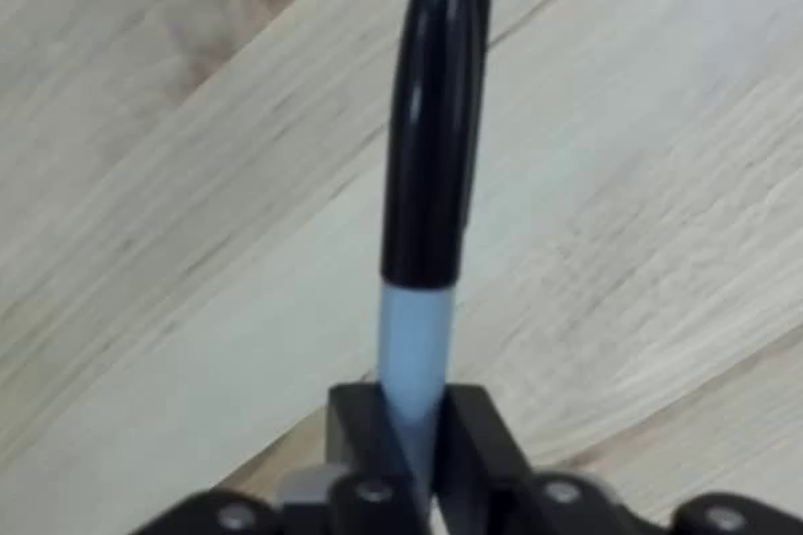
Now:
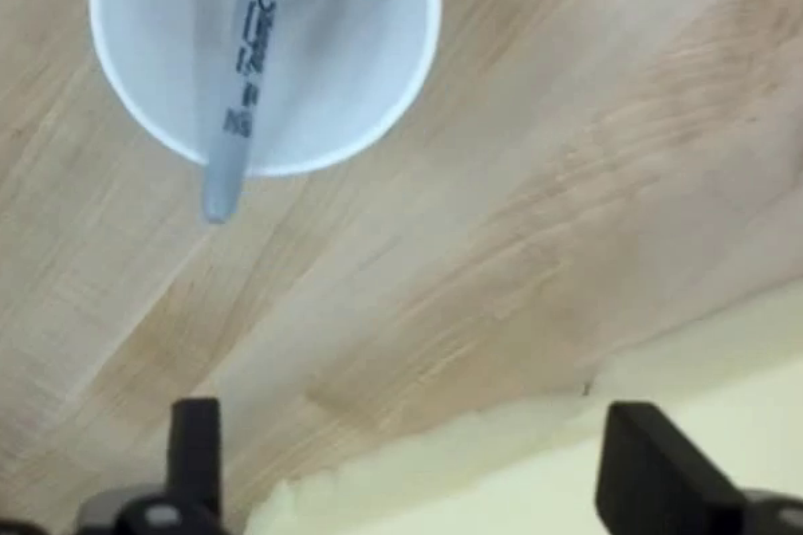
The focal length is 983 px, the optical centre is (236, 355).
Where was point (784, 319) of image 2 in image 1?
out of view
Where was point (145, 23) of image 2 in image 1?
out of view
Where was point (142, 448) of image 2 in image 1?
out of view
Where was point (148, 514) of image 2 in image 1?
on the gripper
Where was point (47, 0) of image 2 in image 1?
out of view
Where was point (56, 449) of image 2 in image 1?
out of view
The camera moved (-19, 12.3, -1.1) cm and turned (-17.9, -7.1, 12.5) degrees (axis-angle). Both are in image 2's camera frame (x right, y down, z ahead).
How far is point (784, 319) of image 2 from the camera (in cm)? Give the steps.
In image 1: out of view, so can't triangulate
Estimated depth ≈ 39.5 cm
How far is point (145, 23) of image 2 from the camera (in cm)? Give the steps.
In image 1: out of view, so can't triangulate
Estimated depth ≈ 27.1 cm
